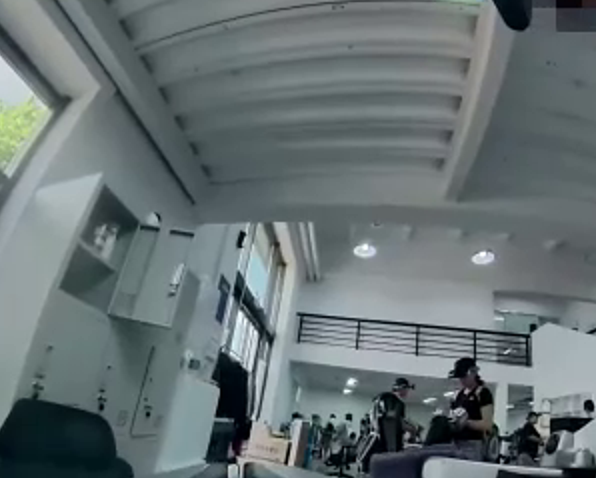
(1) How far from the camera would you say pixel (79, 257) is? Give it in metres.
Solution: 0.98
(2) Estimate depth: pixel (221, 301). Give it in metres.
Solution: 3.18
(3) Can you tell how far pixel (229, 119) is from the camera? Give it in metres.
Solution: 2.14
(4) Tell me the distance between the camera and pixel (157, 315). Give it in metres.
Solution: 1.03
(5) Depth estimate for pixel (253, 153), please. Give it in metres.
Solution: 2.39
